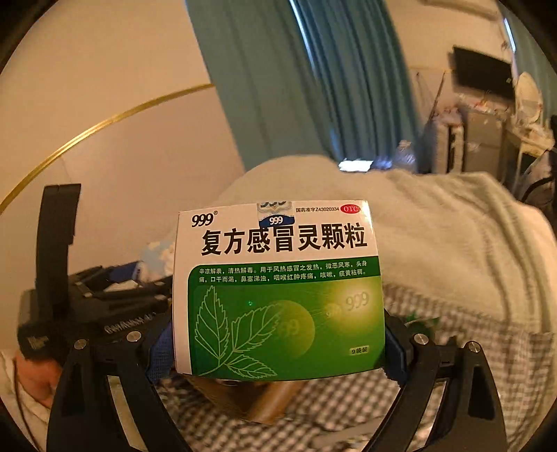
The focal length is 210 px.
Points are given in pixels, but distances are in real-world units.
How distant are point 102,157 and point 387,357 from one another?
76.8 cm

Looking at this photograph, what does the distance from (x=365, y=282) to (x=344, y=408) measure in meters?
0.295

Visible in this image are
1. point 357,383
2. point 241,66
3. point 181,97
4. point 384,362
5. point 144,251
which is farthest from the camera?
point 241,66

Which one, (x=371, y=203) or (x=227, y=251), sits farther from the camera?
(x=371, y=203)

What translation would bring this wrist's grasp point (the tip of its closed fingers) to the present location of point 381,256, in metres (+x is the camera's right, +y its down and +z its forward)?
(0.230, 0.016, 0.309)

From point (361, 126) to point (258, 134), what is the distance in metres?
1.435

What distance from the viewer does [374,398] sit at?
23.5 cm

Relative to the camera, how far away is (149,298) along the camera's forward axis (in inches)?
4.85

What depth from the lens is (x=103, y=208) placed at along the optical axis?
50.1 cm

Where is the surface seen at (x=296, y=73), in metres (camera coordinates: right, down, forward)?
(0.150, -1.315, 1.403)

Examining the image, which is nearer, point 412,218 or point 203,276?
point 203,276

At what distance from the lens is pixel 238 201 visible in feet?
2.380

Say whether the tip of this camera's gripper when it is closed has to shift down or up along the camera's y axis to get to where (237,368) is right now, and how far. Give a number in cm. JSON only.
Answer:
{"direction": "down", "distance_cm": 1.9}

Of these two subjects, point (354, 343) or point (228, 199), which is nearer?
point (354, 343)

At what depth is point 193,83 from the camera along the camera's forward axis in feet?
2.252

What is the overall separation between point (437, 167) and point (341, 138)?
1123 millimetres

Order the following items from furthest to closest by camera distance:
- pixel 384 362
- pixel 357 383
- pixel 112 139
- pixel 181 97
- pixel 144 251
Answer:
pixel 181 97
pixel 112 139
pixel 357 383
pixel 144 251
pixel 384 362

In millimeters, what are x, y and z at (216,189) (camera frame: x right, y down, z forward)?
(-267, -189, 890)

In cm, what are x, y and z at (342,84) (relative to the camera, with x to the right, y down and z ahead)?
(68.0, -157.2, 179.5)

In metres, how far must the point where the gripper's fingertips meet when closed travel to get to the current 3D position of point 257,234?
0.051

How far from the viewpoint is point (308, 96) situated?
155.4 cm

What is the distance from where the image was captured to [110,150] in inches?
19.23

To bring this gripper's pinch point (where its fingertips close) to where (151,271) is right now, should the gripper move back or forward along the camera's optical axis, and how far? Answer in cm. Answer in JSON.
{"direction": "forward", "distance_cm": 5.2}

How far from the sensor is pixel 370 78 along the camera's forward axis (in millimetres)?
1589

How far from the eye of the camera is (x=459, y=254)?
38.1 cm

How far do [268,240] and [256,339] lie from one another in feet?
0.140

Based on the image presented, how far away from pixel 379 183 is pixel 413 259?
0.380 meters
